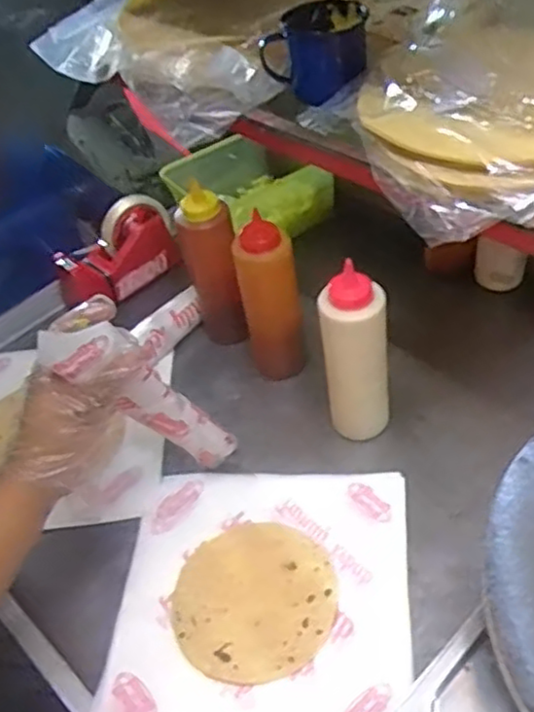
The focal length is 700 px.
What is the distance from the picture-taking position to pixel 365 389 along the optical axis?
67.7 centimetres

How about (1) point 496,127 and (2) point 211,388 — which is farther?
(2) point 211,388

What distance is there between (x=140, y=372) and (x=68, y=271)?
1.268 ft

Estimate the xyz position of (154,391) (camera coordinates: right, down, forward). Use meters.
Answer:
(-0.096, 0.031, 0.603)

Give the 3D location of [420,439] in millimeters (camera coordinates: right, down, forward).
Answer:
(164, 89, 736)

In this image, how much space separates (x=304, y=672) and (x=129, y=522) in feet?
0.763

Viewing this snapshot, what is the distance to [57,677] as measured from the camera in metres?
0.603

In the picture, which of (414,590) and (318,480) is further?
(318,480)

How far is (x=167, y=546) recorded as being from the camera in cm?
67.3

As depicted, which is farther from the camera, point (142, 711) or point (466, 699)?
point (142, 711)

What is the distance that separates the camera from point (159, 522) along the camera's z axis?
0.689 m

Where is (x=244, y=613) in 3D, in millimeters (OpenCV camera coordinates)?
(-19, 225, 610)

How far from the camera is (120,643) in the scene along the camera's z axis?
0.605 metres

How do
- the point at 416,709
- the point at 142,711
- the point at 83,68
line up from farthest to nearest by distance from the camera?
the point at 83,68 → the point at 142,711 → the point at 416,709

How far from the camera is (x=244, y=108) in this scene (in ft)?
2.185

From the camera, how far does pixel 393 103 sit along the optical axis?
0.526 m

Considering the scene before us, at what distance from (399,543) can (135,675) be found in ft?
0.840

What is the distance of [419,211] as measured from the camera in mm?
498

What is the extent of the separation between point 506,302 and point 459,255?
0.087 metres

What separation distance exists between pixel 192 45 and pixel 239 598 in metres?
0.524

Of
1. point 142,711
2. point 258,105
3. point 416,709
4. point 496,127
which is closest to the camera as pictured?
point 416,709

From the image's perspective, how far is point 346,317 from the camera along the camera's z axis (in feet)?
2.035

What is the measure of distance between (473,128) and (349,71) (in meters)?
0.184
